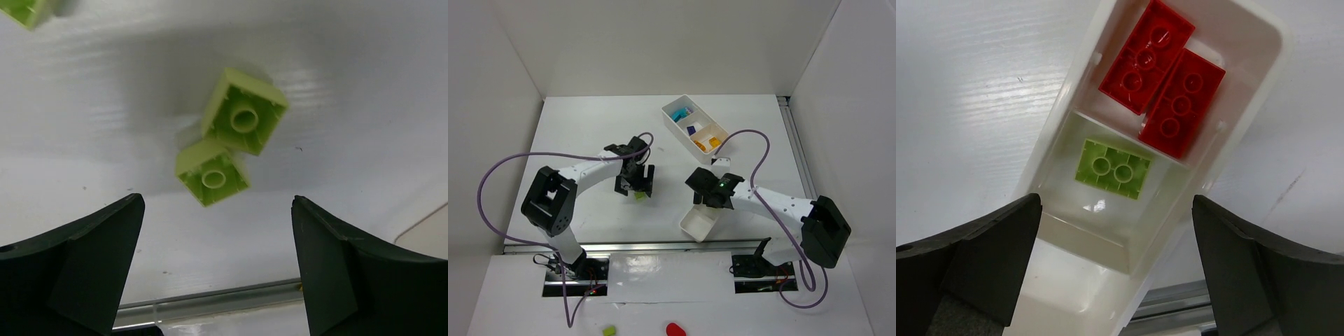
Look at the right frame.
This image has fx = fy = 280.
The sorted green brick at pixel (1114, 169) lies roughly 4.5 cm from the fingertips.
